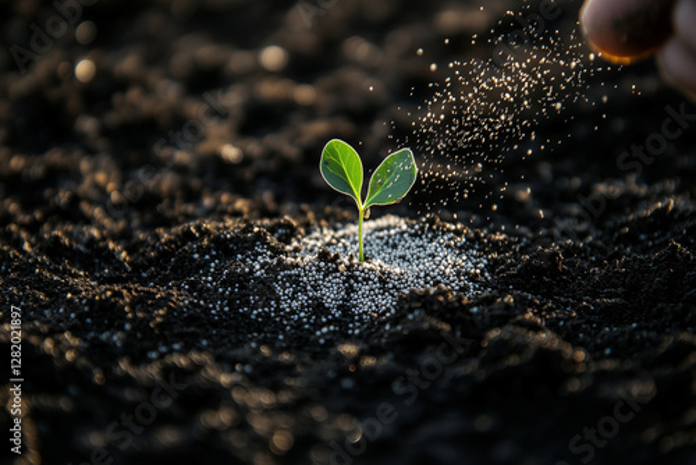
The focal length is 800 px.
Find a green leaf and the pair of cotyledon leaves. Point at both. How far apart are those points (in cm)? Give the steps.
Green leaf: at (343, 169), depth ~ 23.0 cm
Pair of cotyledon leaves: at (380, 180), depth ~ 23.1 cm
Offset in the image plane ~ 1.1 cm
Depth offset = 23.1 - 23.0 = 0.1 cm
Distance = sqrt(offset in the image plane**2 + depth offset**2) = sqrt(1.1**2 + 0.1**2) = 1.1 cm
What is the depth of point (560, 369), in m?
0.185
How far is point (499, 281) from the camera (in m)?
0.226
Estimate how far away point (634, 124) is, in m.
0.296
